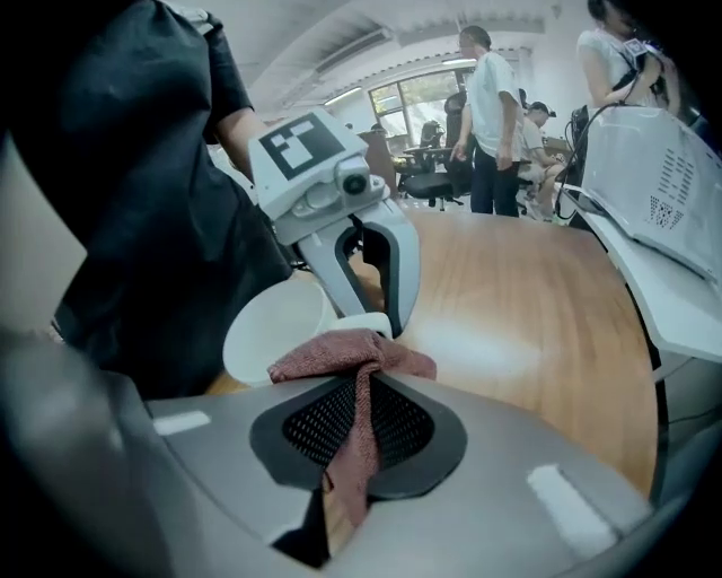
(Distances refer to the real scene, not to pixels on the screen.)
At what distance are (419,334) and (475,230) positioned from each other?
0.26 metres

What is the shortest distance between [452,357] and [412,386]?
0.364ft

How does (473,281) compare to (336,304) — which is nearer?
(336,304)

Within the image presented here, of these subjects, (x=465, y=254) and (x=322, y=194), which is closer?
(x=322, y=194)

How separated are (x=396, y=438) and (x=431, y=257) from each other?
0.27 metres

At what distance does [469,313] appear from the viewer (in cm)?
19.0

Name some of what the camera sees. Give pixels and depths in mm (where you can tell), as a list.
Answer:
- mug (276, 327)
- reddish-brown cloth (355, 361): 102 mm

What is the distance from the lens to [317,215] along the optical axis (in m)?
0.13

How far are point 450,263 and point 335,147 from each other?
0.23m

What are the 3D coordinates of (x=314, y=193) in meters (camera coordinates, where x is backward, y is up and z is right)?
(-0.123, 0.074, -0.039)

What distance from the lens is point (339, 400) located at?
8.3 centimetres

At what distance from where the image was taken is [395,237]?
0.13 meters

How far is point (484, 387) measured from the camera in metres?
0.13

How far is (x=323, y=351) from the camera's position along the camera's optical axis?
101 mm

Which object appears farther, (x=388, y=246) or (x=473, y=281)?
(x=473, y=281)

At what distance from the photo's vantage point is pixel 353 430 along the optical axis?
92 millimetres

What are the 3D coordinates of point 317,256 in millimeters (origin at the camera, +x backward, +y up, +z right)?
(-133, 24, -36)

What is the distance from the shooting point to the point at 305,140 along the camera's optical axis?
106 millimetres
